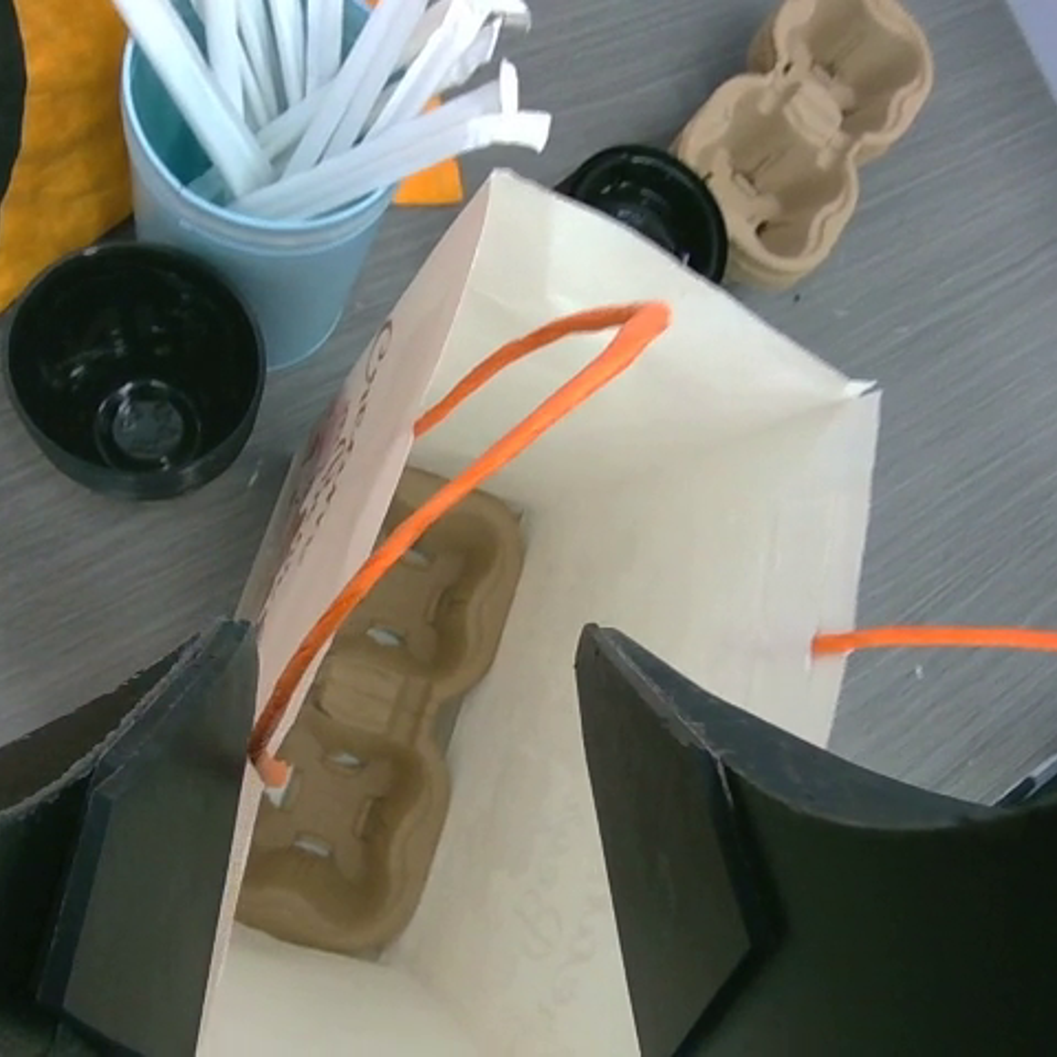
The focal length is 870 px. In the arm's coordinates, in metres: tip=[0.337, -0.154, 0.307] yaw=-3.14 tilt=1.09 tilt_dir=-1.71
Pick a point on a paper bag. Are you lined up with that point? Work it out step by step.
Paper bag: at (692, 507)
Going straight down, the gripper lands at: (266, 680)
Offset right in the picture ≈ 0.118 m
Offset up in the picture ≈ 0.052 m
Picture right, in the arm's axes = (cos(yaw), sin(yaw)) = (cos(-3.14), sin(-3.14)) = (-1.000, -0.002)
Picture up, in the arm's axes = (-sin(yaw), cos(yaw)) = (0.002, -1.000)
Move = offset right × picture right + offset up × picture up = 0.118 × (-1.000, -0.002) + 0.052 × (0.002, -1.000) = (-0.118, -0.052) m
Target = tip + move = (0.337, -0.154) + (-0.118, -0.052) = (0.219, -0.206) m
Distance to move = √((-0.118)² + (-0.052)²) = 0.129 m
Lined up (within 0.02 m)? 0.129 ≥ 0.02, so no
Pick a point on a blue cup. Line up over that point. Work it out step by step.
Blue cup: at (291, 269)
Going straight down, the gripper lands at: (266, 680)
Offset right in the picture ≈ -0.007 m, after correcting for the viewing angle (in raw pixels, the point is right of the landing spot)
Offset up in the picture ≈ 0.153 m
Picture right, in the arm's axes = (cos(yaw), sin(yaw)) = (cos(-3.14), sin(-3.14)) = (-1.000, -0.002)
Picture up, in the arm's axes = (-sin(yaw), cos(yaw)) = (0.002, -1.000)
Move = offset right × picture right + offset up × picture up = -0.007 × (-1.000, -0.002) + 0.153 × (0.002, -1.000) = (0.007, -0.153) m
Target = tip + move = (0.337, -0.154) + (0.007, -0.153) = (0.344, -0.307) m
Distance to move = √(0.007² + (-0.153)²) = 0.153 m
Lined up before the move (within 0.02 m)? 0.153 ≥ 0.02, so no
